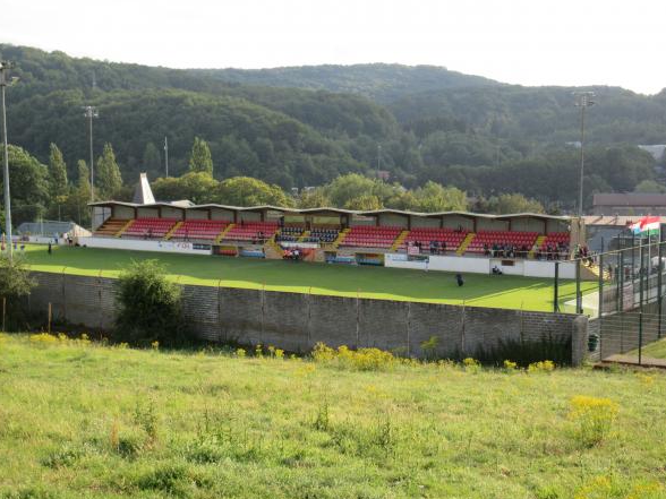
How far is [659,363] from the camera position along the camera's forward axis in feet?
69.2

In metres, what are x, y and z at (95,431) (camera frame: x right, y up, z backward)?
(-3.84, -2.95, -11.69)

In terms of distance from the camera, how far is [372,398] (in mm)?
14929

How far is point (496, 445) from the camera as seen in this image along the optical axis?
11379 millimetres

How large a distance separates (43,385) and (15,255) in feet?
72.5

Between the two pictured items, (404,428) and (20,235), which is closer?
(404,428)

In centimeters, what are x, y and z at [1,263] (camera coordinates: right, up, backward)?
(-1529, -63, -3337)

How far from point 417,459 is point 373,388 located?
16.7 ft

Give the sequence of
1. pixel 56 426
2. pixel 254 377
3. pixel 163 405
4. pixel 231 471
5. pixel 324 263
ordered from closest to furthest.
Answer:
pixel 231 471
pixel 56 426
pixel 163 405
pixel 254 377
pixel 324 263

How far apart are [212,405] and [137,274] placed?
17.1 meters

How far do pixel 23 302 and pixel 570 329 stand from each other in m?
25.7

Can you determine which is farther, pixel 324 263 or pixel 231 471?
pixel 324 263

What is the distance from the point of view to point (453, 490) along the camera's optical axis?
9131 mm

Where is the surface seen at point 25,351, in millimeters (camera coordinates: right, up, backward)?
(-9568, -3172, -22492)

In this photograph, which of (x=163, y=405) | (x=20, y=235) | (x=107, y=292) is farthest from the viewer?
(x=20, y=235)

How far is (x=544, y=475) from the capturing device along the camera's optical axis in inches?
386

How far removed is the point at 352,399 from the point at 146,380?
551 centimetres

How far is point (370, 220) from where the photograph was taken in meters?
51.1

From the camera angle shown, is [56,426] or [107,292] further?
[107,292]

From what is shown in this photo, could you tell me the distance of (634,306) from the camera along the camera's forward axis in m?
25.1

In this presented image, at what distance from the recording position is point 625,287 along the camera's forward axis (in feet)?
81.8

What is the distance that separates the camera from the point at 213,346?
29.8 meters

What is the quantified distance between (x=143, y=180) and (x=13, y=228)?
63.1 ft
